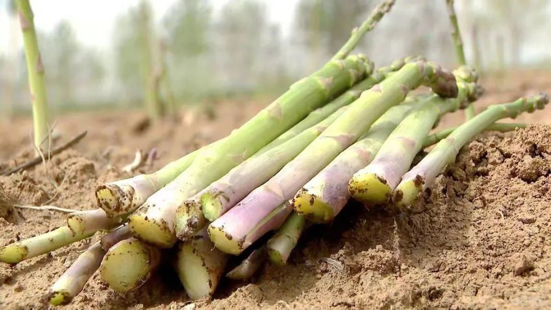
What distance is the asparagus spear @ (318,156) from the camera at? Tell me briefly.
The asparagus spear @ (318,156) sits about 0.392 m away.
